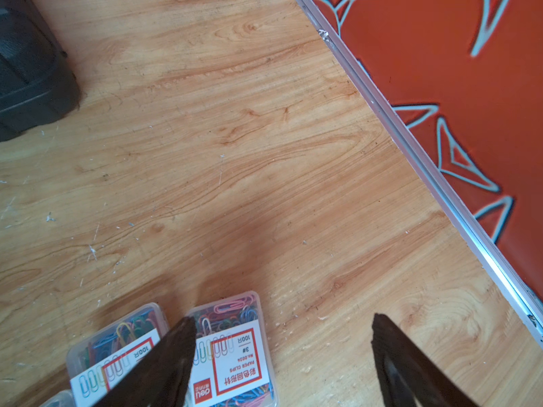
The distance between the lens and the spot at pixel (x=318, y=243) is 21.0 centimetres.
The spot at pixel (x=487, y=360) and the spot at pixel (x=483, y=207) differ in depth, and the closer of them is the spot at pixel (x=487, y=360).
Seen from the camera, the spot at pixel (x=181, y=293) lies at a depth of 18.4 centimetres.
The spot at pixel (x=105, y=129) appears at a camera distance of 22.1 centimetres.
